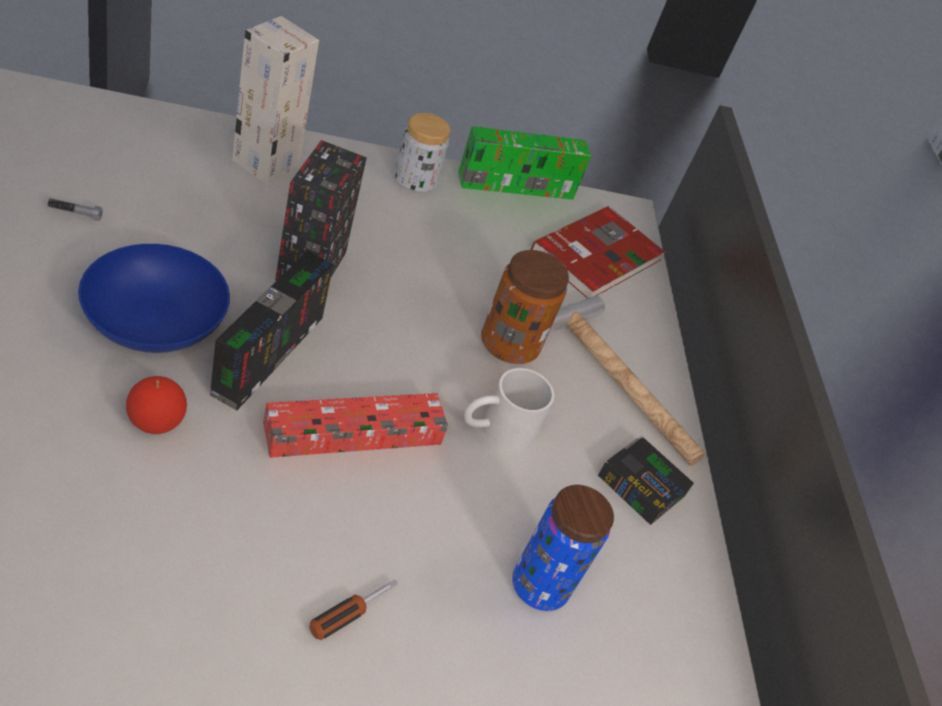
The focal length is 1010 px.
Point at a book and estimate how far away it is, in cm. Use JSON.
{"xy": [600, 251], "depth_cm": 148.7}
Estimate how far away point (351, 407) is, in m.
1.146
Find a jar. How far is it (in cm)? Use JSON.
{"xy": [563, 547], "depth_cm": 98.4}
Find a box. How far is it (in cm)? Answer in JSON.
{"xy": [523, 163], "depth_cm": 151.6}
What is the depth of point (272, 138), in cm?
137.0
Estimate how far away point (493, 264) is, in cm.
143.4
